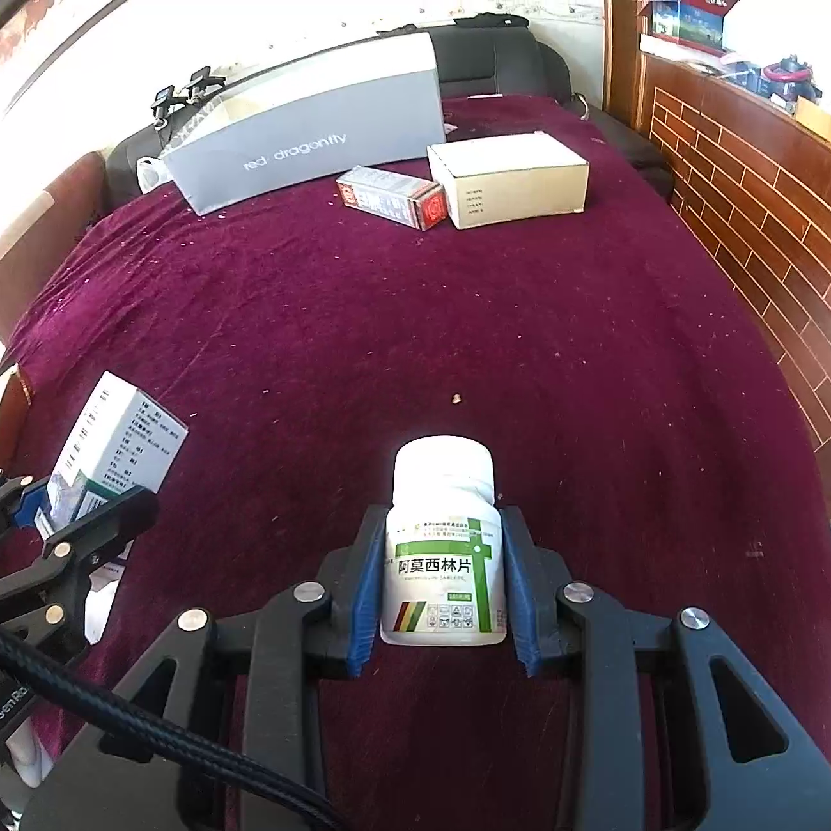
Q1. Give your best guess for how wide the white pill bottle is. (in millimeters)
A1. 30

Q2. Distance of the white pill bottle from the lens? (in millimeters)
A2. 86

